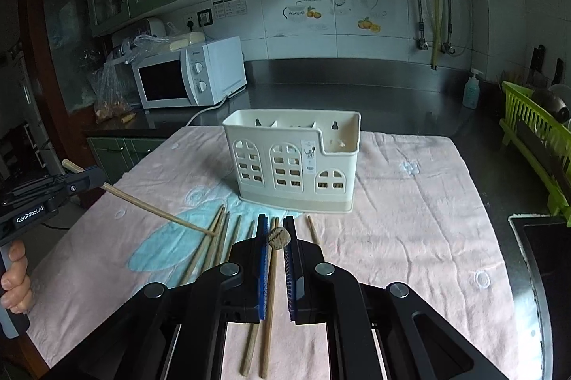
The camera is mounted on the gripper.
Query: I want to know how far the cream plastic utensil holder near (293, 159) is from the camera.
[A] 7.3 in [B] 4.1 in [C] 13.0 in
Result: C
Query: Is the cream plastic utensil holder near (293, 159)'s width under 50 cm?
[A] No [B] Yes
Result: B
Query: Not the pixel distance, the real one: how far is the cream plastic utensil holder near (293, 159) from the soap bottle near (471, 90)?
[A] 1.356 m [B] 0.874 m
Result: B
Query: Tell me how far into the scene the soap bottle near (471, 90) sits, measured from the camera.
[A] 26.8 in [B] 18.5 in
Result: A
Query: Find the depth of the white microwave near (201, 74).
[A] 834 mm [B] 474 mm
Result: A
